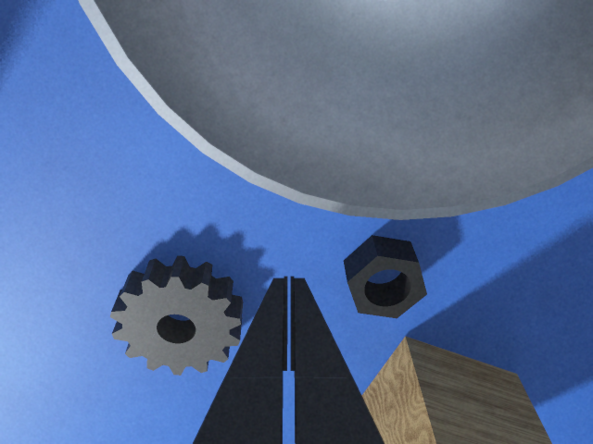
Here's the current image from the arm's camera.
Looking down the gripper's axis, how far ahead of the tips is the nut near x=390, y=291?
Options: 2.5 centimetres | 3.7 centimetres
2.5 centimetres

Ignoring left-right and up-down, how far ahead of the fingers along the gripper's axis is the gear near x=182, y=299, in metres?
0.016 metres

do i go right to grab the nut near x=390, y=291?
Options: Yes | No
Yes

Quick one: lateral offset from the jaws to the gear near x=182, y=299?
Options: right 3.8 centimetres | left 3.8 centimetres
left 3.8 centimetres

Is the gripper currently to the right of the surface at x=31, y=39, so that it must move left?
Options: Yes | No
Yes

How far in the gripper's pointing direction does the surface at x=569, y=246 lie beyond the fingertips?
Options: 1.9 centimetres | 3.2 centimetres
3.2 centimetres

